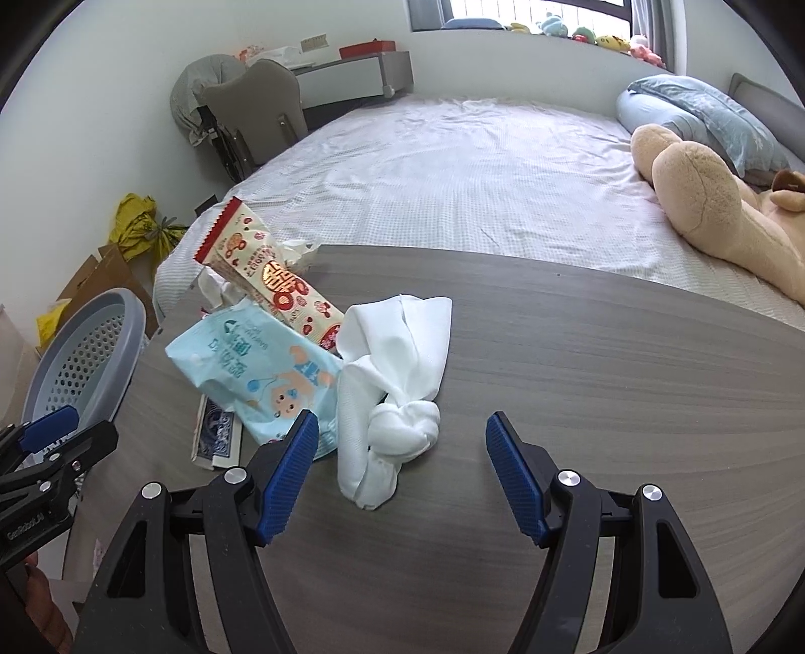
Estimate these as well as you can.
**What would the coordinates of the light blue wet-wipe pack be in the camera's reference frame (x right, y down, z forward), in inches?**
(-2.6, 0.7, 5.3)

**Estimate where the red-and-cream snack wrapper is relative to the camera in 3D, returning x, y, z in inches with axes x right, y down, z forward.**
(-3.6, -1.9, 5.9)

